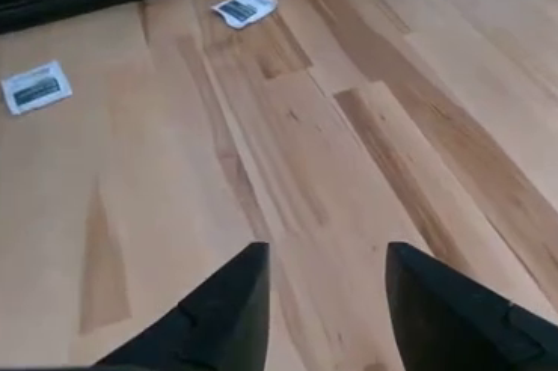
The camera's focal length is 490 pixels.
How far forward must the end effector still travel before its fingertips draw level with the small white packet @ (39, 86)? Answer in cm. 32.9 cm along the approach axis.
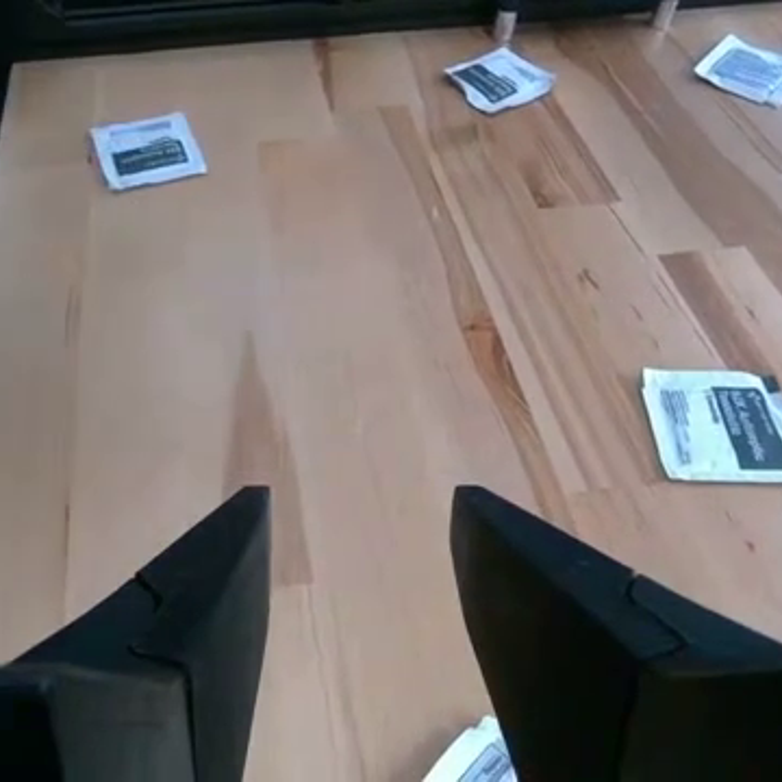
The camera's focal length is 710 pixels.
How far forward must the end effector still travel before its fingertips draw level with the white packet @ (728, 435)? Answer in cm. 14.6 cm along the approach axis.
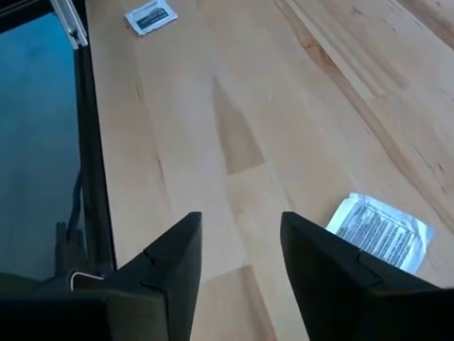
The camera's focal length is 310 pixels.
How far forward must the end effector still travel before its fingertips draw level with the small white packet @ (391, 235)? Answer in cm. 7.2 cm along the approach axis.
